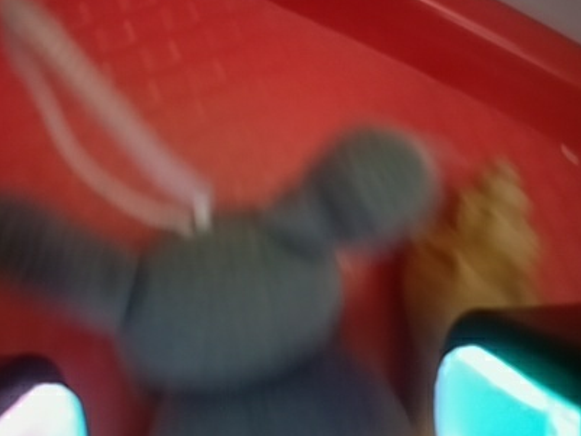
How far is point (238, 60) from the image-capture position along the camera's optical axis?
0.366 feet

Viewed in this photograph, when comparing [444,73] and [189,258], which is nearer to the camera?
[189,258]

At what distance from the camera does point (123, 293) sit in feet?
0.213

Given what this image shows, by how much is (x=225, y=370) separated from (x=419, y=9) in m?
0.092

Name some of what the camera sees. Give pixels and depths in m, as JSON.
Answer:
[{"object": "tan shell", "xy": [478, 245], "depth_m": 0.094}, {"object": "gray animal", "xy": [231, 316], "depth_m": 0.066}]

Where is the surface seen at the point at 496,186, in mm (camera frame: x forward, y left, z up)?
(99, -42, 6)

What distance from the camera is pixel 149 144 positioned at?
0.104m

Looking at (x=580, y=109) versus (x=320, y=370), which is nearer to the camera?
(x=320, y=370)

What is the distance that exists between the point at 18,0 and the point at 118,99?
0.032 m

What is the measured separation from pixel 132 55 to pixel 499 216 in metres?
0.086

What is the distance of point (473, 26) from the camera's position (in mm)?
113

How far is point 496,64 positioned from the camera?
119mm

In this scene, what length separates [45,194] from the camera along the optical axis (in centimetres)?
9.7

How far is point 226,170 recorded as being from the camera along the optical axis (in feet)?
0.353

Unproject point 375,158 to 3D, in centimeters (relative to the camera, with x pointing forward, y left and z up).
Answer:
(5.7, -1.0, 0.7)

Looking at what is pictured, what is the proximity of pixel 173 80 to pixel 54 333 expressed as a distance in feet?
0.198

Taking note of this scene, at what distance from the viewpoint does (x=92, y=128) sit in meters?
0.101

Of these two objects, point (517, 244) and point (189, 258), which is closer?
point (189, 258)
